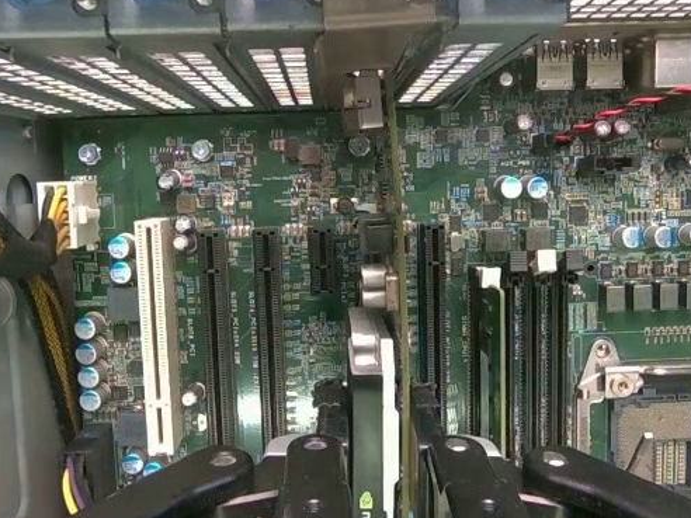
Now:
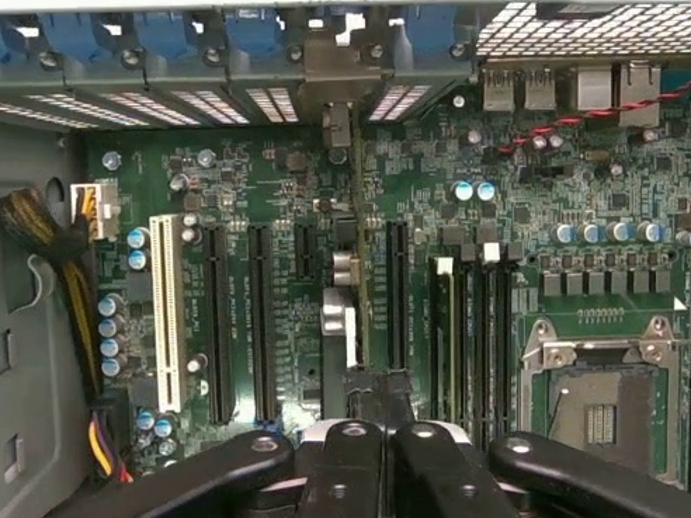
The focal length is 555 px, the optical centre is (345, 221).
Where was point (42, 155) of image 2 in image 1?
[1, 146]
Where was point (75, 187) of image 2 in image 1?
[42, 186]
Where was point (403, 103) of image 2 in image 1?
[451, 74]
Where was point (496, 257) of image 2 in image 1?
[552, 267]
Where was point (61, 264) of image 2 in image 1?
[26, 280]
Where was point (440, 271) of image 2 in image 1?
[485, 284]
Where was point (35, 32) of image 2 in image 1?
out of view
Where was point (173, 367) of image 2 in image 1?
[164, 400]
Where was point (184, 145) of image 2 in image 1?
[176, 134]
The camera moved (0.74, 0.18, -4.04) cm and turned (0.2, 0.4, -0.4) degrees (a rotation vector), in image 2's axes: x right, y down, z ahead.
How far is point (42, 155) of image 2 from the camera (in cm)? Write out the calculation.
Match in image 1: (1, 146)
Lens distortion: small
Corrected for the turn = (1, 146) rotated by (-0.2, -0.4, 0.4) degrees = (-4, 145)
Parallax in x = -4 - 42 = -46 px
Pixels from centre = -4 - 345 = -349 px
Depth = (focal length * move right - pixels from centre * move ahead) / parallax = (555 * 0.74 - (-349) * (-4.04)) / (-46) = (410.7 - 1409.96) / (-46) = -999.26 / (-46) = 21.7 cm
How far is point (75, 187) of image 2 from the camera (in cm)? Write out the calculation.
Match in image 1: (42, 186)
Lens distortion: small
Corrected for the turn = (42, 186) rotated by (-0.2, -0.4, 0.4) degrees = (37, 186)
Parallax in x = 37 - 75 = -38 px
Pixels from centre = 37 - 345 = -308 px
Depth = (focal length * move right - pixels from centre * move ahead) / parallax = (555 * 0.74 - (-308) * (-4.04)) / (-38) = (410.7 - 1244.32) / (-38) = -833.62 / (-38) = 21.9 cm
